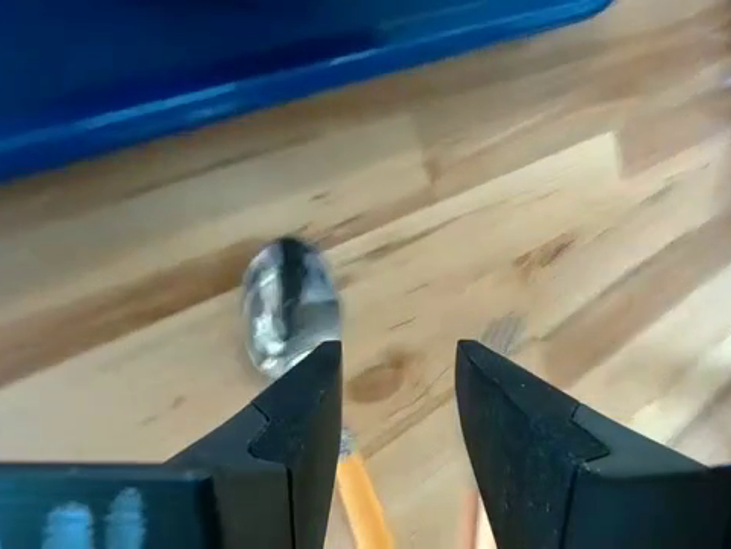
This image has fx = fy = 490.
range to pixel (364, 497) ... 0.23 m.
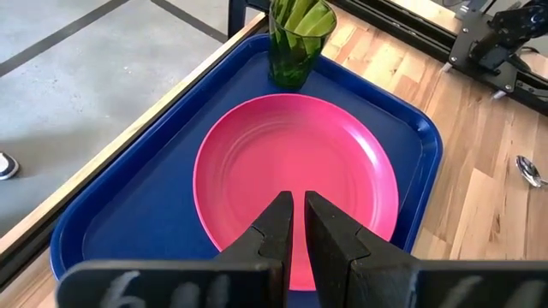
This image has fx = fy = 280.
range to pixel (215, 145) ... 0.35 m.
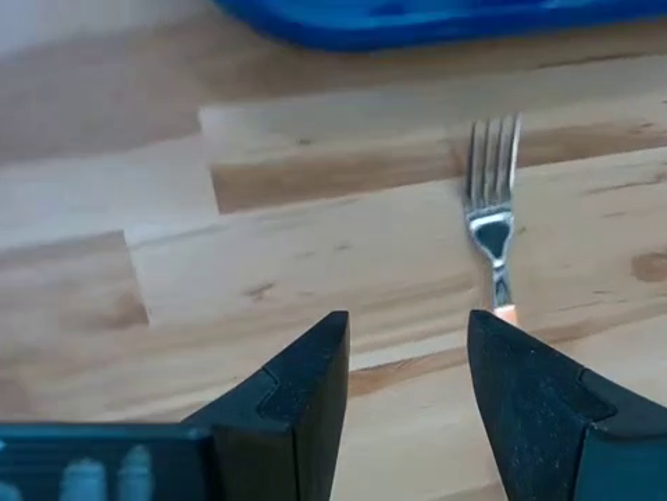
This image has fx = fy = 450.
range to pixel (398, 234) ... 0.21 m.
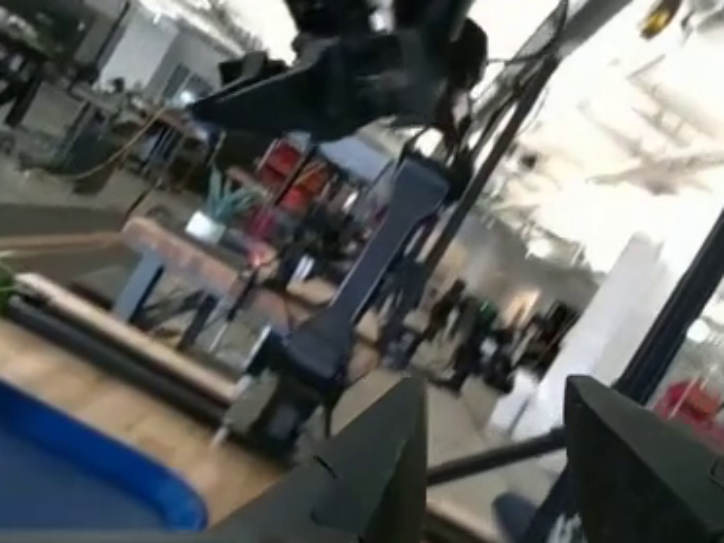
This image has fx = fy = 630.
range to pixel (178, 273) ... 1.89 m.
